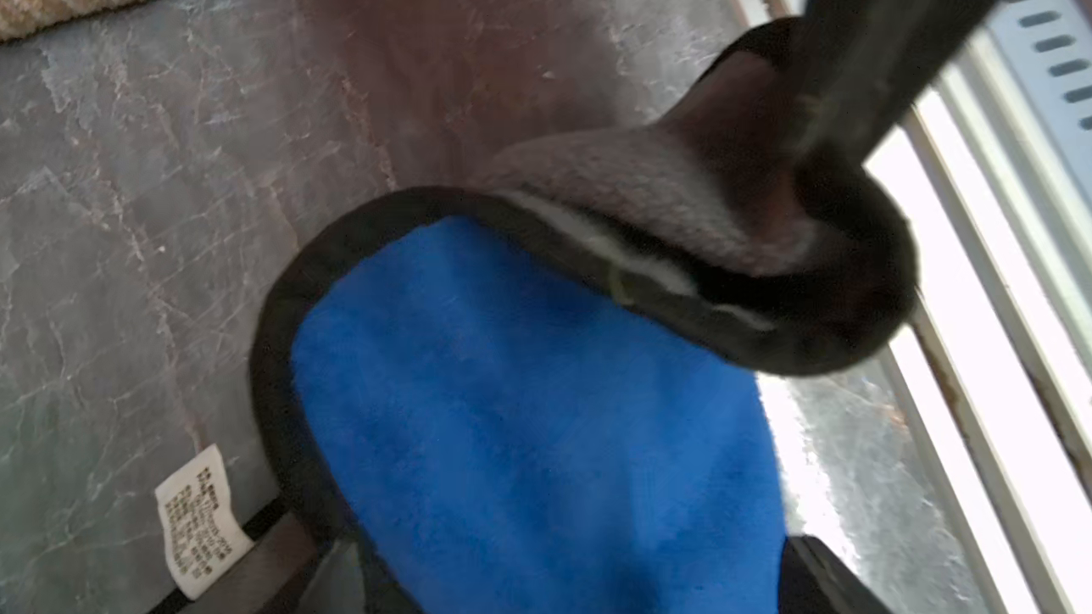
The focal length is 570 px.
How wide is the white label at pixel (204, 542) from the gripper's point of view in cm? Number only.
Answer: 2.0
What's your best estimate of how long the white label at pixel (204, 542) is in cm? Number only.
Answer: 3.2
